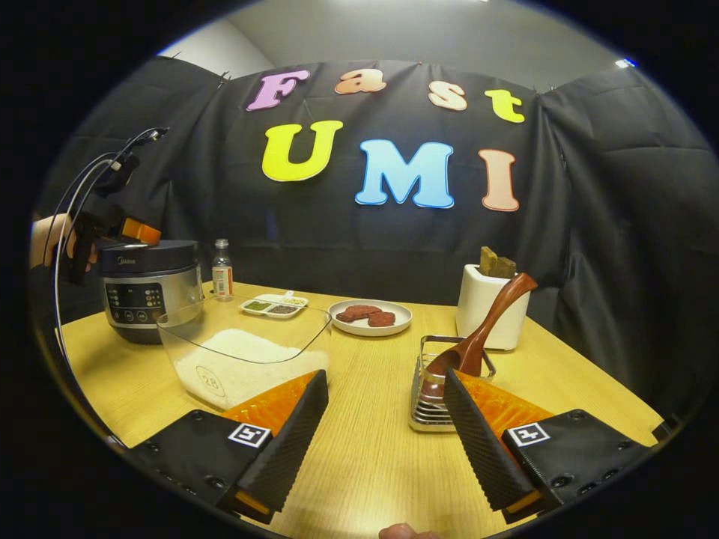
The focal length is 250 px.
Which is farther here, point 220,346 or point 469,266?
point 469,266

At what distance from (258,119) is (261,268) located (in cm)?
75.3

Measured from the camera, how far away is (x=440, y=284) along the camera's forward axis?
0.823 metres

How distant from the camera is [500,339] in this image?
387 mm

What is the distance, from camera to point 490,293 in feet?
1.276

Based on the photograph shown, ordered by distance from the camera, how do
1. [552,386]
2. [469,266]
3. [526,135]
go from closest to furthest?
[552,386] → [469,266] → [526,135]

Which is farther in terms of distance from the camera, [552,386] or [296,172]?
[296,172]

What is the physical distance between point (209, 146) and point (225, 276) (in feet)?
2.509

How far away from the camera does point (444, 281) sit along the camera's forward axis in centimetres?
82.1

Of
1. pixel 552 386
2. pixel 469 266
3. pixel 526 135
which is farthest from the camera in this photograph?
pixel 526 135

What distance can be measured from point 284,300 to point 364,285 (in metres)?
0.295

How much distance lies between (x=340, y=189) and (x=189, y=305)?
651mm

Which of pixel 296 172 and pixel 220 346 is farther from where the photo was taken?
pixel 296 172

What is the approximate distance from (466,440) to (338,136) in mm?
991

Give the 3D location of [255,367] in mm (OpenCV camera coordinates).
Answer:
(-106, 108, 204)

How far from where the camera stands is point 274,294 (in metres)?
0.717

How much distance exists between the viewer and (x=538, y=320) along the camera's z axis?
75.4 centimetres

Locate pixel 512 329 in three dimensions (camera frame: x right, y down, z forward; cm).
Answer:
(29.2, 13.0, 37.8)

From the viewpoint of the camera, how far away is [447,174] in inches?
30.75

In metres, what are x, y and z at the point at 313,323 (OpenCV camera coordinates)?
(-0.109, 0.140, 0.538)

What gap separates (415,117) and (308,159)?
0.469 meters

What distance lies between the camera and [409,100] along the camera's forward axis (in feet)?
2.490

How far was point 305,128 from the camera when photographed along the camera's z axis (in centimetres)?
79.2
